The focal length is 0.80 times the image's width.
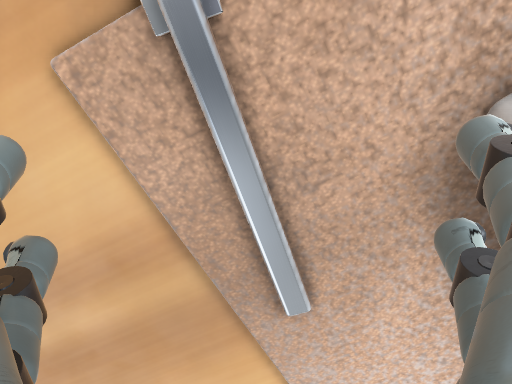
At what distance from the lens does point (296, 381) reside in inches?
10.40

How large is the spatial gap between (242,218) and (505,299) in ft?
0.49

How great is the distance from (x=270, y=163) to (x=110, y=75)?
0.08 metres

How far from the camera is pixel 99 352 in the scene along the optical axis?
25.4cm

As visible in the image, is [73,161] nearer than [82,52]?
No

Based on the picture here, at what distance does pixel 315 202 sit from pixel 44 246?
0.12m

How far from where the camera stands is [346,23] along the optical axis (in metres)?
0.16

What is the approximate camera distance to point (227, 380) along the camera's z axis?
27.1 centimetres

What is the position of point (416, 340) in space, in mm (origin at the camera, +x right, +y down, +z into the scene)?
(97, 90, 249)

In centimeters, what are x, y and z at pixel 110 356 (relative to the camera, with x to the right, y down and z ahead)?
(-9.0, 10.2, 25.6)

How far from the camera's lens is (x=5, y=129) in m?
0.18

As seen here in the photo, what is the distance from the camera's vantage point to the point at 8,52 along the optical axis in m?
0.17

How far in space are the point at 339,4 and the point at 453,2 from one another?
0.04m

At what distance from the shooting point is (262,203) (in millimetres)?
190

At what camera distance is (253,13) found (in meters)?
0.16

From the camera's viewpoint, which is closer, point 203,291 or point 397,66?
point 397,66

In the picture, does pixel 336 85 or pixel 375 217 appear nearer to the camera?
pixel 336 85

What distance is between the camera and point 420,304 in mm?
235

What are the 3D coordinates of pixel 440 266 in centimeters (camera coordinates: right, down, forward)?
(9.9, 4.0, 22.2)

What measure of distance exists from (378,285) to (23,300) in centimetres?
17.5

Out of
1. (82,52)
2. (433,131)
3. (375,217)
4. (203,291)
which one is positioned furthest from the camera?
(203,291)

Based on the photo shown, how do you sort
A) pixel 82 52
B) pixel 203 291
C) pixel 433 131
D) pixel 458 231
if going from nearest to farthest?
pixel 458 231 < pixel 82 52 < pixel 433 131 < pixel 203 291

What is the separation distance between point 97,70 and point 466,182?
17.3cm
